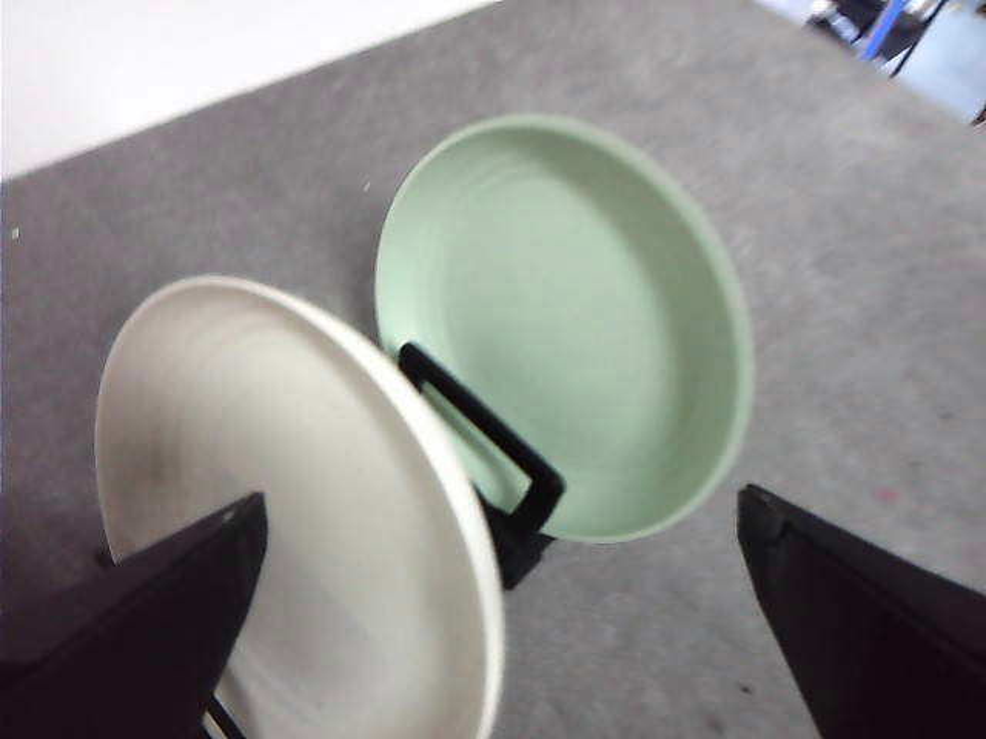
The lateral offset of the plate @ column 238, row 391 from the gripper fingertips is 11 centimeters to the left.
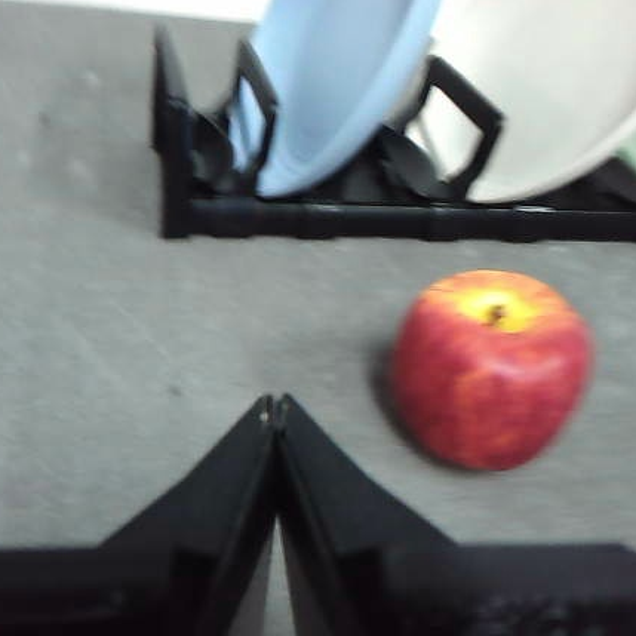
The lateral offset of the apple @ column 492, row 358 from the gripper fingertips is 8 centimeters to the right.
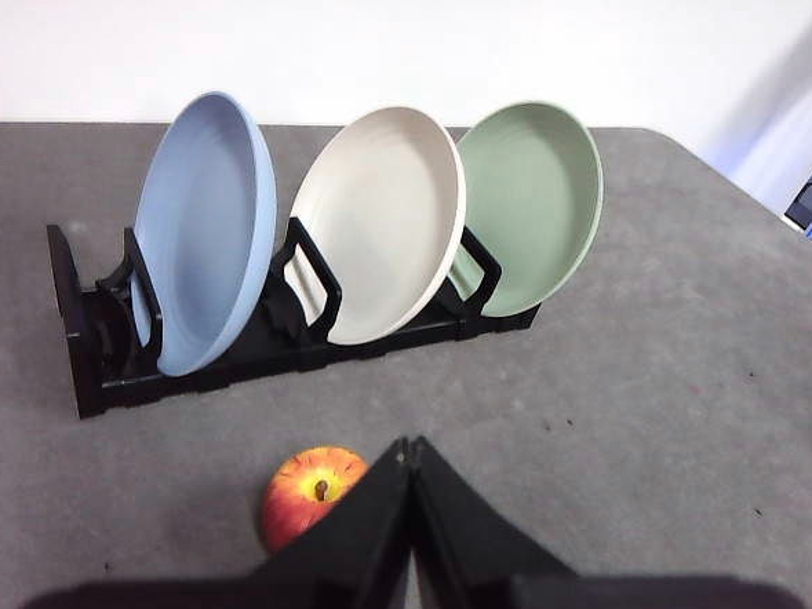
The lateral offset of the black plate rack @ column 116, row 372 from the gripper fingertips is 21 centimeters to the left.
